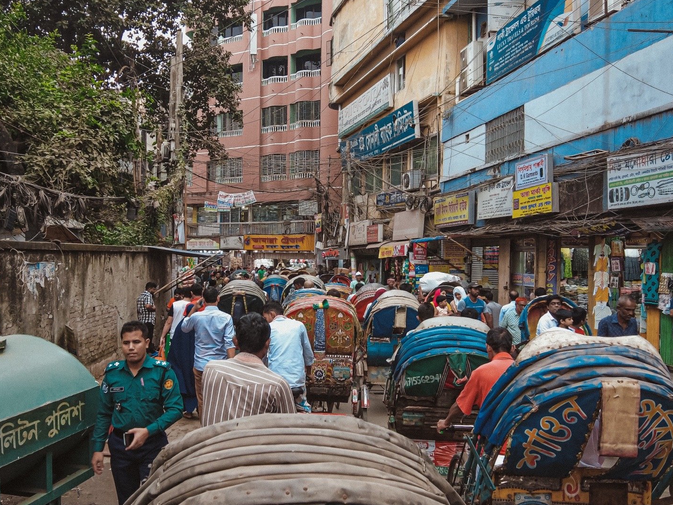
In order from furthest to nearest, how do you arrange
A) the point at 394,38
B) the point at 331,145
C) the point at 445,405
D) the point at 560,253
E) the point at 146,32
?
the point at 331,145 → the point at 394,38 → the point at 146,32 → the point at 560,253 → the point at 445,405

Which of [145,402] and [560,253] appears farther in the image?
[560,253]

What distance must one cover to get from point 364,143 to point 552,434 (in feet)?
88.2

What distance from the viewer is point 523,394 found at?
3317 millimetres

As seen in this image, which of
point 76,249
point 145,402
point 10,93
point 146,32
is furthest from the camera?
point 146,32

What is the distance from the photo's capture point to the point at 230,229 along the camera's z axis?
40161 millimetres

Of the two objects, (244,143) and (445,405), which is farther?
(244,143)

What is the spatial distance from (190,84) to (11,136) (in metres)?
11.7

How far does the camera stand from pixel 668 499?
12.2 ft

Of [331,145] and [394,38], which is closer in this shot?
[394,38]

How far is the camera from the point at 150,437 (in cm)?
425

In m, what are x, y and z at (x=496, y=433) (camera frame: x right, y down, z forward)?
(0.90, 1.03, 3.38)

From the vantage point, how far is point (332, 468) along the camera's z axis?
2155 mm

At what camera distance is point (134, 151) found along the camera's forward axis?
1570 cm

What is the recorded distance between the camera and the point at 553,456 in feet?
10.7

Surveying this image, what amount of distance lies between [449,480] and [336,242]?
97.3 feet

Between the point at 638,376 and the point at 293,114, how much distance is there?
38684 millimetres

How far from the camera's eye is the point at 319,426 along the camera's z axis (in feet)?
8.05

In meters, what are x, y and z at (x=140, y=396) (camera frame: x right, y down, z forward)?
(-1.47, 1.08, 4.28)

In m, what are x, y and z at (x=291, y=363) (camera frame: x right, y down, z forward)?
(-0.48, 1.16, 6.07)

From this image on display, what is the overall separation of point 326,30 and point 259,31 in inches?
202

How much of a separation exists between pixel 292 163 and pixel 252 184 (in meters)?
3.28

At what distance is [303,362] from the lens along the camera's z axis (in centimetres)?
616
